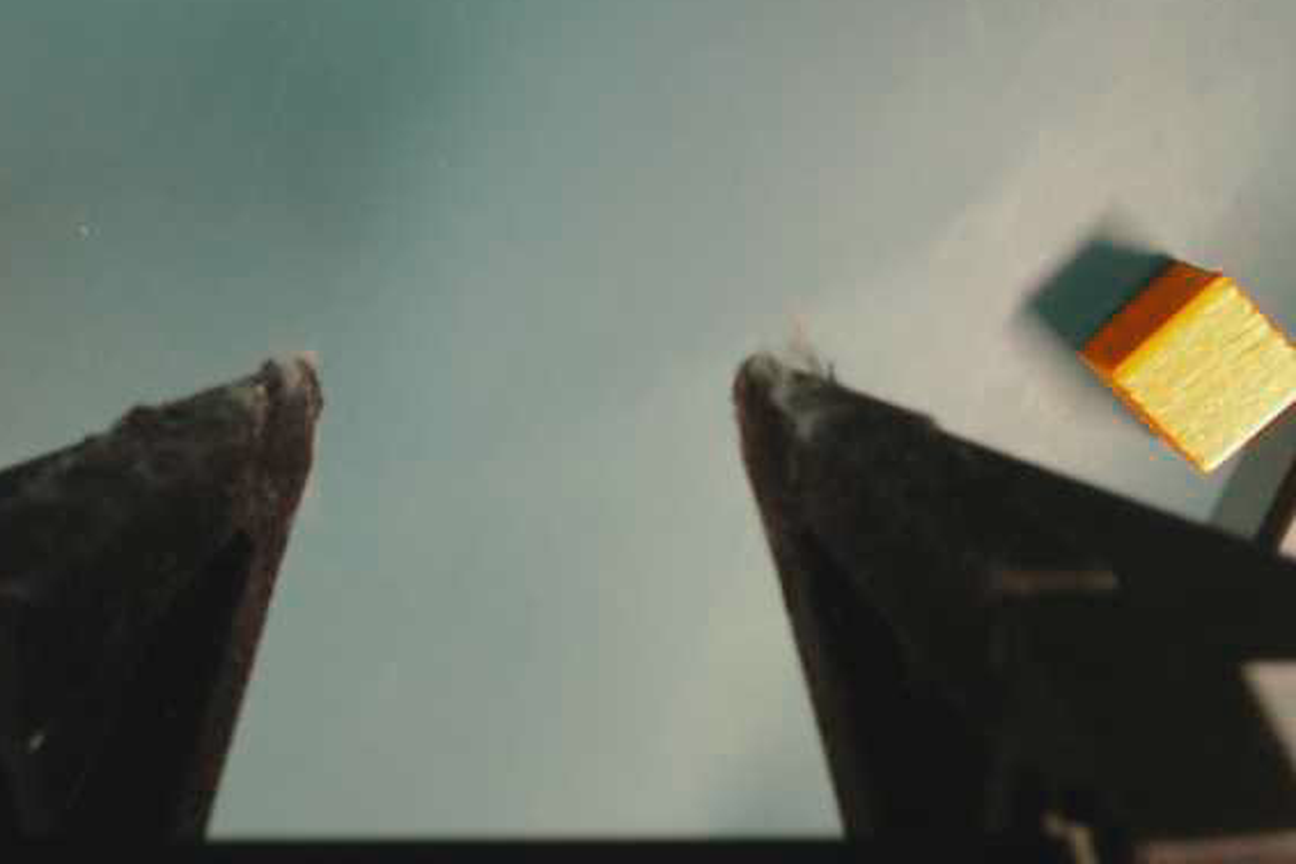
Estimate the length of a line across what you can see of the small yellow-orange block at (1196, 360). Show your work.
Actual size ≈ 3.3 cm
Edge pixels: (1135, 298), (1263, 427)
Size in pixels = sqrt((1263 - 1135)^2 + (427 - 298)^2) = 182 px
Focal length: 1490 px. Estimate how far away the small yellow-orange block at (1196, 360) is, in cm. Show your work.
Depth = focal length * actual size / size in pixels = 1490 * 3.3 / 182 = 27.0 cm
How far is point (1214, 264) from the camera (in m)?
0.284
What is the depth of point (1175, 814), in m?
0.078
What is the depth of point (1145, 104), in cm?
27.9
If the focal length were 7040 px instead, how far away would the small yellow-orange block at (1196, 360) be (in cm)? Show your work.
Depth = focal length * actual size / size in pixels = 7040 * 3.3 / 182 = 127.6 cm
